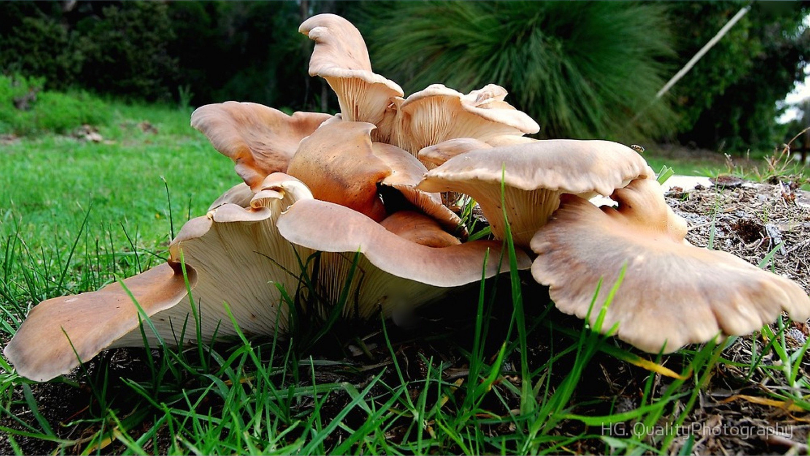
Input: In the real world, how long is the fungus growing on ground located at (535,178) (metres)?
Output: 0.113 metres.
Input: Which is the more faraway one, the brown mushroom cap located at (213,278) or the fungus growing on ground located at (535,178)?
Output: The brown mushroom cap.
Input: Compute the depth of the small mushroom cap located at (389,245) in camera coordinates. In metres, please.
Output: 0.339 metres.
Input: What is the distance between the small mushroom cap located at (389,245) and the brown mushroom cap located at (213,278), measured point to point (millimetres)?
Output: 114 millimetres.
